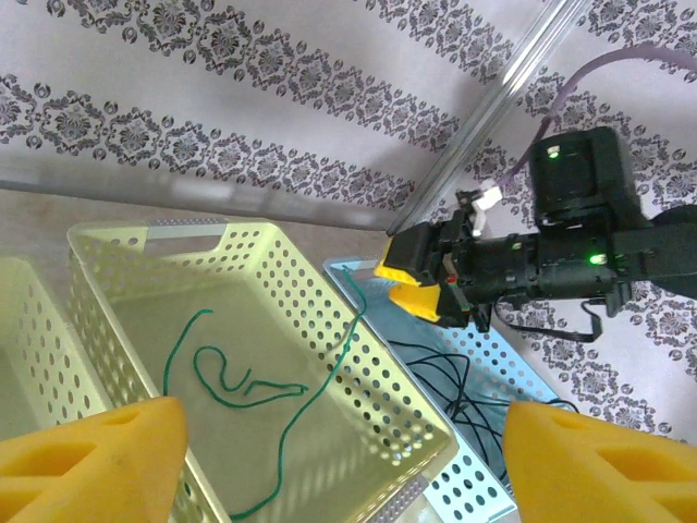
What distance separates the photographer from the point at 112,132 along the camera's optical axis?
45.8cm

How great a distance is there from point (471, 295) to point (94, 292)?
0.930 feet

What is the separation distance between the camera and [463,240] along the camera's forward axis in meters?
0.365

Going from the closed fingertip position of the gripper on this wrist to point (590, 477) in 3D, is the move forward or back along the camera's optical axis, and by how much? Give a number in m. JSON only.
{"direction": "back", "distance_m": 0.031}

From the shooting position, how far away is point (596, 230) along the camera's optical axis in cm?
30.0

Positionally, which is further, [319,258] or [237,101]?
[319,258]

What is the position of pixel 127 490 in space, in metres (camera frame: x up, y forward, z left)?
(-0.038, 0.071, 0.036)

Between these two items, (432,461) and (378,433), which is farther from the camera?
(378,433)

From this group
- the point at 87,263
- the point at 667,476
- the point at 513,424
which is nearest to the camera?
the point at 667,476

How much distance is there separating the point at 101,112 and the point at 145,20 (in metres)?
0.104

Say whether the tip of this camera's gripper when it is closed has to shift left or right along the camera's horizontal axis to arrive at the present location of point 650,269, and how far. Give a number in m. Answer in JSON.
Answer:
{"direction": "right", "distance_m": 0.192}

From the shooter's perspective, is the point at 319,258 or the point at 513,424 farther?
the point at 319,258

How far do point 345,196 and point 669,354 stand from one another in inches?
20.12

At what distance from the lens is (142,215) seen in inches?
19.51

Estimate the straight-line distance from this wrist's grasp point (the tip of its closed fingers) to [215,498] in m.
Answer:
0.174

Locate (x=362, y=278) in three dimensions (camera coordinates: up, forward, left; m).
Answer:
(-0.016, 0.534, -0.026)

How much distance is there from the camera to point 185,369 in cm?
36.8

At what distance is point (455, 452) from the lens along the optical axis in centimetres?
35.2

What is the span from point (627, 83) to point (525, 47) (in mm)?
162

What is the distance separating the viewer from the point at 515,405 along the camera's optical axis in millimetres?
89

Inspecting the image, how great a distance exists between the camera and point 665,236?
10.22 inches

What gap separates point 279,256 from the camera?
0.463m

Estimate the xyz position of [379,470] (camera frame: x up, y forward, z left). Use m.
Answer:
(-0.188, 0.392, -0.035)

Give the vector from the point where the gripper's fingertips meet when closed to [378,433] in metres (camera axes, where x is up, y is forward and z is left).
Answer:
(-0.126, 0.315, -0.035)

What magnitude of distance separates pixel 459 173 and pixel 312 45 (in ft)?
1.254

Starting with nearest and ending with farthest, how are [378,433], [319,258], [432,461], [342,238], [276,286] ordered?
[432,461], [378,433], [276,286], [319,258], [342,238]

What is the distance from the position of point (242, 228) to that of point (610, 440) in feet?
1.296
